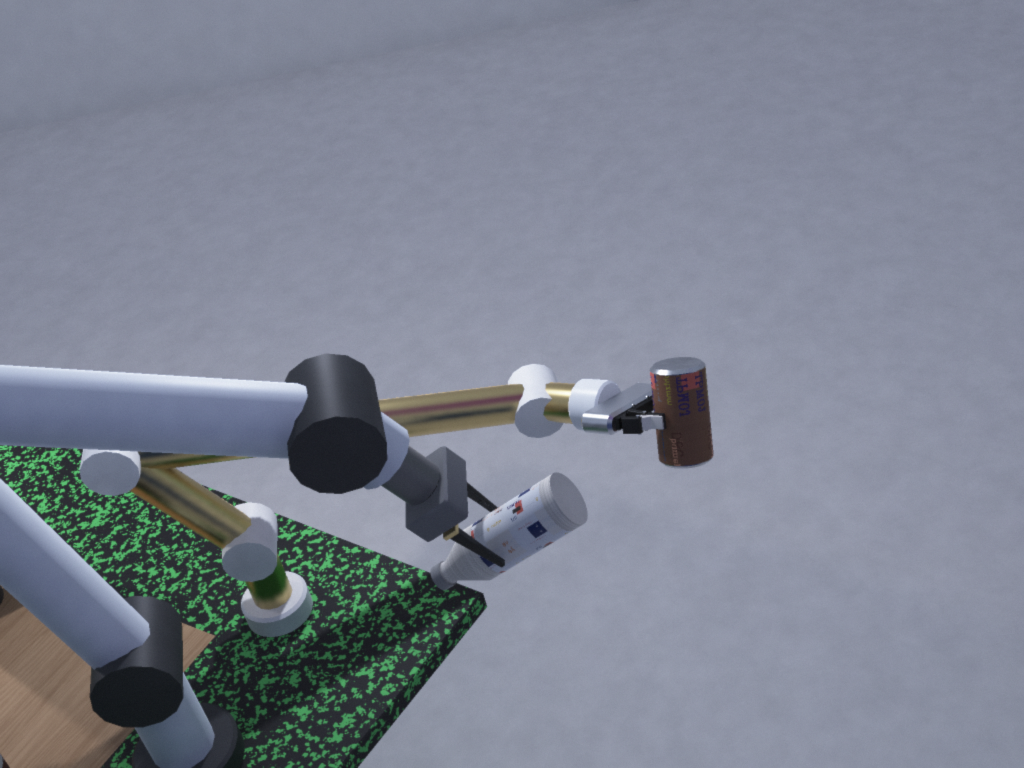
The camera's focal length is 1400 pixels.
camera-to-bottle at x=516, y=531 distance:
1.47 m
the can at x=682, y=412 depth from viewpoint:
1.64 m
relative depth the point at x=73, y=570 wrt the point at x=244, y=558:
-0.27 m
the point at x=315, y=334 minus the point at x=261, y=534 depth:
1.84 m
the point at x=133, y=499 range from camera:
2.03 m
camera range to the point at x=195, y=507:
1.64 m
